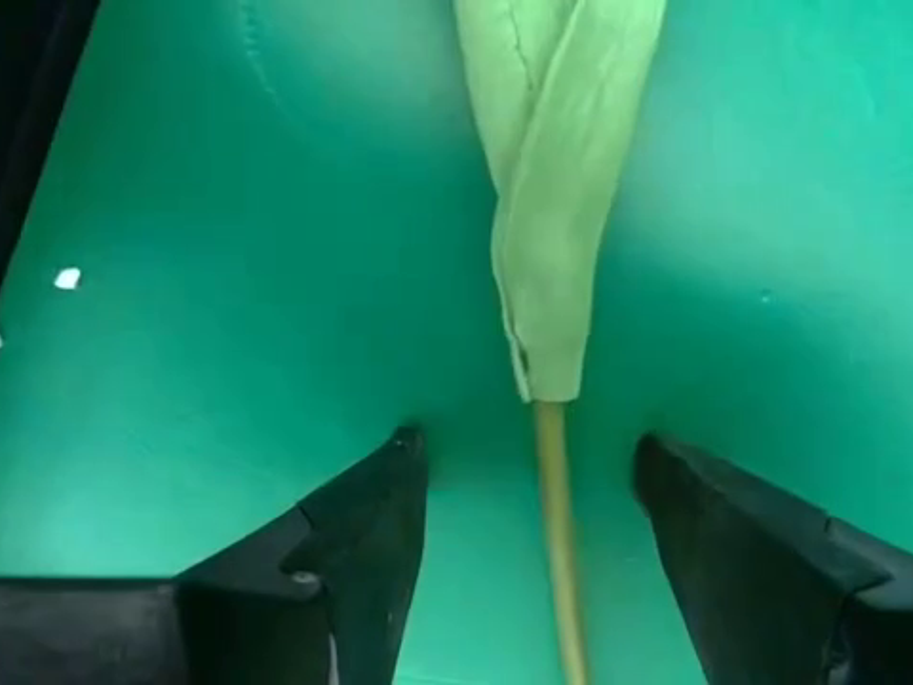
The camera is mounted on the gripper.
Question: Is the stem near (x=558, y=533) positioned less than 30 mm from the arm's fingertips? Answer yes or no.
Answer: Yes.

